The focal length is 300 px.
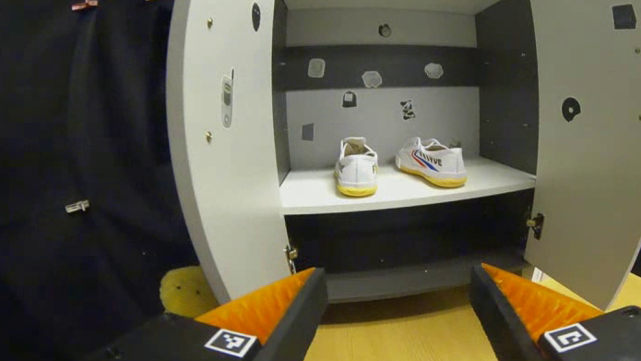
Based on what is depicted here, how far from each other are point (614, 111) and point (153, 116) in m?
1.029

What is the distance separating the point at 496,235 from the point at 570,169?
311mm

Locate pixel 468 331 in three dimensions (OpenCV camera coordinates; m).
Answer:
(0.265, 0.364, 0.469)

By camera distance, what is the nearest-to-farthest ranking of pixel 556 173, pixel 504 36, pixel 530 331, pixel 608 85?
pixel 530 331 < pixel 608 85 < pixel 556 173 < pixel 504 36

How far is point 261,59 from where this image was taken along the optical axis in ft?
1.142

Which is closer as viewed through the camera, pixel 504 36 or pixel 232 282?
pixel 232 282

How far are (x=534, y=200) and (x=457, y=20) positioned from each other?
54.7 centimetres

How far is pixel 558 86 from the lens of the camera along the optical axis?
0.336 metres

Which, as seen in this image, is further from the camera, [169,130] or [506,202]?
[506,202]

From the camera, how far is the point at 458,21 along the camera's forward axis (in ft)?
1.944

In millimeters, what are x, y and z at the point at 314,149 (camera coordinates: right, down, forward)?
(-14, -83, 698)

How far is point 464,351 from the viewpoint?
16.59 inches

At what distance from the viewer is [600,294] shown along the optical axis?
0.265 metres

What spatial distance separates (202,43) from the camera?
18.2 cm

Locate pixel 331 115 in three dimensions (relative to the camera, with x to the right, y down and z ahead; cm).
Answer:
(2.3, -17.0, 67.4)

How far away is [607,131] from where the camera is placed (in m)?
0.250

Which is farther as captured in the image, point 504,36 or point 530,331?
point 504,36

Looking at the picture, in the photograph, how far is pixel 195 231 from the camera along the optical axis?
0.648 feet

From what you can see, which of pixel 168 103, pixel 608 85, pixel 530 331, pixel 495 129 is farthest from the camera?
pixel 495 129

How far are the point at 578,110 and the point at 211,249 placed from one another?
1.633ft

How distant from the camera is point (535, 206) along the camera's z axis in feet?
1.468

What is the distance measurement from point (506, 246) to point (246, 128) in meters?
0.589

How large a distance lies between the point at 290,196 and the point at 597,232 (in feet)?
1.647
